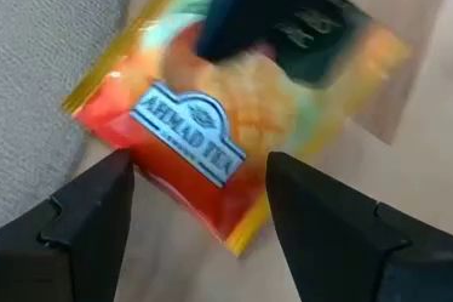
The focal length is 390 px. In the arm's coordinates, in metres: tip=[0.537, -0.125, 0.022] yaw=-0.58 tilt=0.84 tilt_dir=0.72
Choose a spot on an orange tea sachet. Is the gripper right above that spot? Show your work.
Orange tea sachet: at (234, 118)
Going straight down, the gripper lands at: (207, 171)
Error right in the image ≈ 0.004 m
Error up in the image ≈ 0.011 m
Image right, in the arm's axes = (cos(yaw), sin(yaw)) = (cos(-0.58), sin(-0.58)) = (0.836, -0.548)
Image up, in the arm's axes = (-sin(yaw), cos(yaw)) = (0.548, 0.836)
Move = error right × image right + error up × image up = 0.004 × (0.836, -0.548) + 0.011 × (0.548, 0.836) = (0.009, 0.007) m
Goal = tip + move = (0.537, -0.125) + (0.009, 0.007) = (0.546, -0.118) m
Distance to move = √(0.009² + 0.007²) = 0.011 m
Lined up (within 0.02 m)? 0.011 < 0.02, so yes
